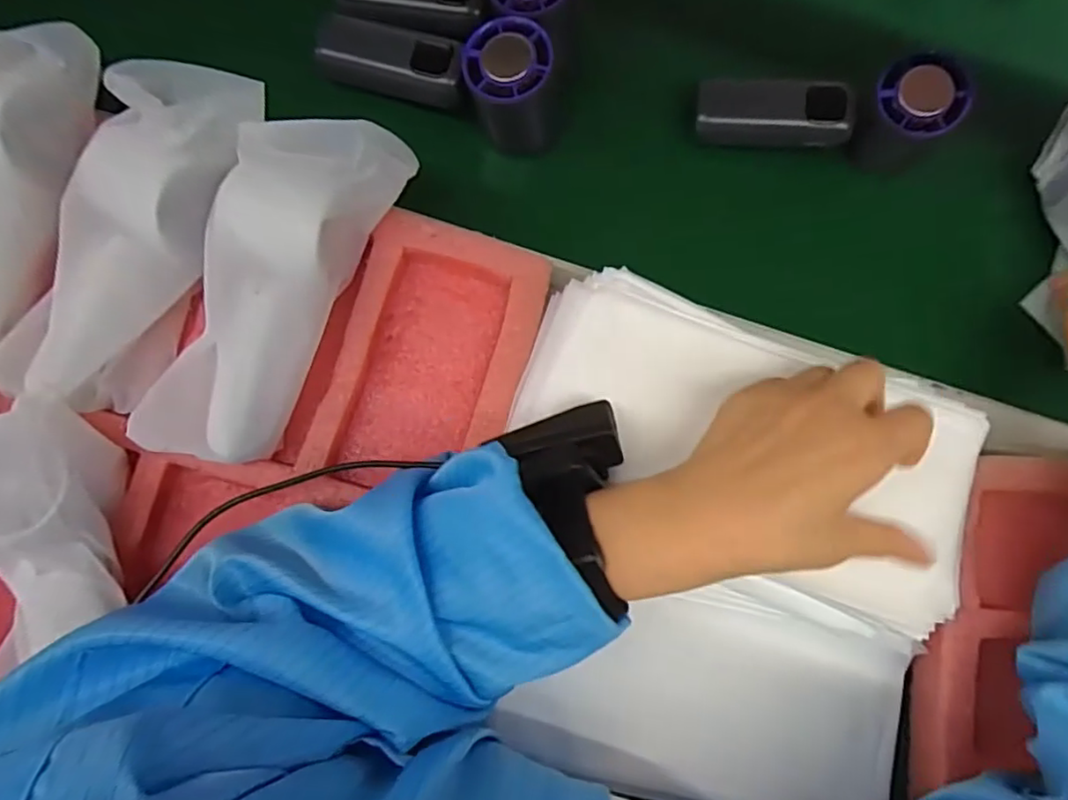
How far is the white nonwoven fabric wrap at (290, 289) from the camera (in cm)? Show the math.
Endpoints: (340, 119), (209, 461)
Actual span: about 18.8 cm
Span in the image = sqrt((340 - 209)^2 + (461 - 119)^2) = 366 px
Focal length: about 610 px
Distance = focal length * actual span / span in the image = 610 * 18.8 / 366 = 31.3 cm
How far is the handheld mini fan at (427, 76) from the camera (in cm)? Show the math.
Endpoints: (316, 61), (556, 64)
Actual span: about 14.7 cm
Span in the image = sqrt((556 - 316)^2 + (64 - 61)^2) = 240 px
Distance = focal length * actual span / span in the image = 610 * 14.7 / 240 = 37.4 cm
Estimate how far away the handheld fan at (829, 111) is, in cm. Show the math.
Endpoints: (696, 136), (972, 102)
Actual span: about 17.1 cm
Span in the image = sqrt((972 - 696)^2 + (136 - 102)^2) = 278 px
Distance = focal length * actual span / span in the image = 610 * 17.1 / 278 = 37.5 cm
